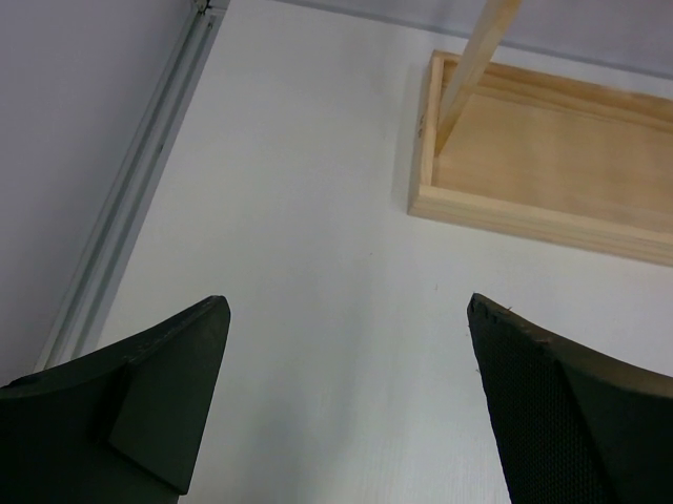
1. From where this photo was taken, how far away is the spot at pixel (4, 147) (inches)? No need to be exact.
14
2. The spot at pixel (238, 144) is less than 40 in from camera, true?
Yes.
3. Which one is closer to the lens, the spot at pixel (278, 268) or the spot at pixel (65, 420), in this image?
spot at pixel (65, 420)
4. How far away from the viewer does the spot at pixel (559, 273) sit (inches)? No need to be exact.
20
